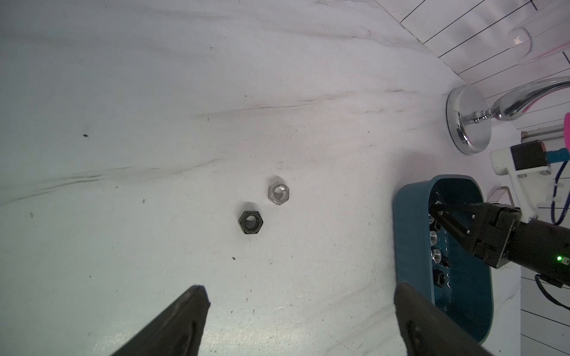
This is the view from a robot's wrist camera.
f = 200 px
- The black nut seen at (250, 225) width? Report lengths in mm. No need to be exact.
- About 26mm.
